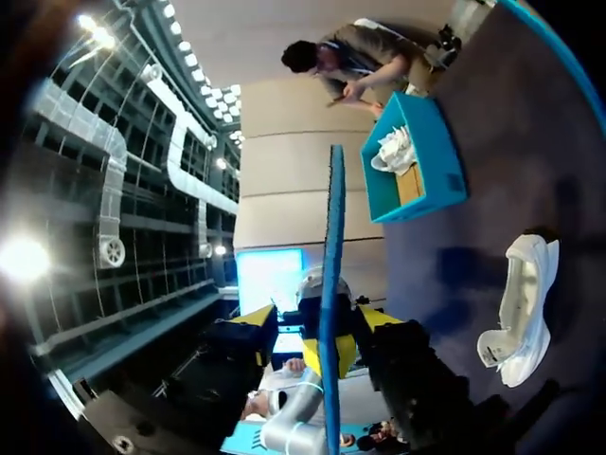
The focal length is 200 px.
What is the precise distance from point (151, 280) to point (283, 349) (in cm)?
424.2

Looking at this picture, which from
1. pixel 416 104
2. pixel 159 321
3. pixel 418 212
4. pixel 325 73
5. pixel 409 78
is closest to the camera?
pixel 416 104

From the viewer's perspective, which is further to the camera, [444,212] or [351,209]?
[351,209]

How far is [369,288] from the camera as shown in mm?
2178

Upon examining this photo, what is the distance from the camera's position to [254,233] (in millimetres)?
2021

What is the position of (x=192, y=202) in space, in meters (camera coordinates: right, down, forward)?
(-3.653, -0.906, 5.022)

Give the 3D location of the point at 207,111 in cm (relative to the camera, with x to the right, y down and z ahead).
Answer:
(-336.7, -376.4, 465.1)

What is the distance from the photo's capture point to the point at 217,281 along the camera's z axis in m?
5.96

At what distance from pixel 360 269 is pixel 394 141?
5.625 ft

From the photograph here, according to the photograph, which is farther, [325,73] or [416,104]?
[325,73]

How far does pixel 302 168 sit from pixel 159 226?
13.442 ft

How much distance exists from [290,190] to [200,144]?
15.636 ft

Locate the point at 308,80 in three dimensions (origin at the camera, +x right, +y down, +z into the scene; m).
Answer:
(-0.111, -1.990, 2.039)

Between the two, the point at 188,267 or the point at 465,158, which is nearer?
the point at 465,158

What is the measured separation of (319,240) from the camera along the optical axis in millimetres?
2033

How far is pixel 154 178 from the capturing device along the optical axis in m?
3.55

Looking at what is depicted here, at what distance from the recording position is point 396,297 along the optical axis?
2.727 ft

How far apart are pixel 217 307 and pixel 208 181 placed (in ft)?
13.89

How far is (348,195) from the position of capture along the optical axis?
2247mm

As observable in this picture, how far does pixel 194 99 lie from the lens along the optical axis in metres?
4.04

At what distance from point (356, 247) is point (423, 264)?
1441 mm

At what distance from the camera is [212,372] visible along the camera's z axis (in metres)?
0.06

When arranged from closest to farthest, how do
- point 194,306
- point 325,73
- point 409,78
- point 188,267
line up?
1. point 409,78
2. point 325,73
3. point 194,306
4. point 188,267
